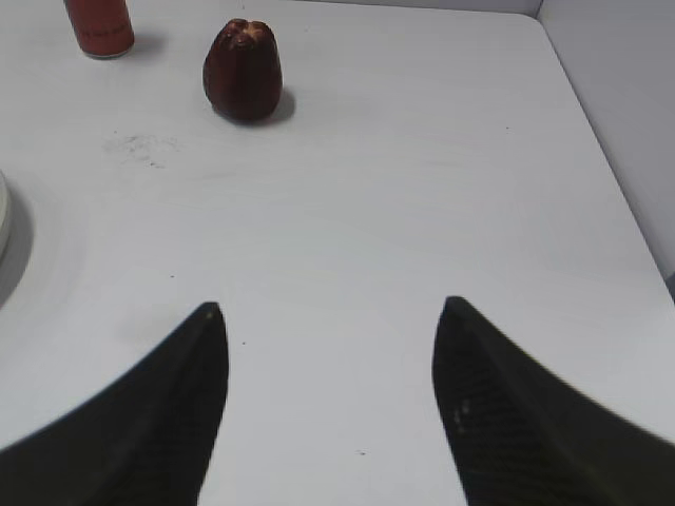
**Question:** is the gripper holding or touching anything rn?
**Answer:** No, nothing between the fingers.

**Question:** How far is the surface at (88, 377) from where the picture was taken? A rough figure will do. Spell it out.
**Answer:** Thirteen inches.

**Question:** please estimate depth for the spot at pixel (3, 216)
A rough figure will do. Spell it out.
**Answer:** Fourteen inches.

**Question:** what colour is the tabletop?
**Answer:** The tabletop is white.

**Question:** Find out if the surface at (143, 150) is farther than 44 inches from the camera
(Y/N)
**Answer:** N.

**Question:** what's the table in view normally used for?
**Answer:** It's used for putting things on or working at.

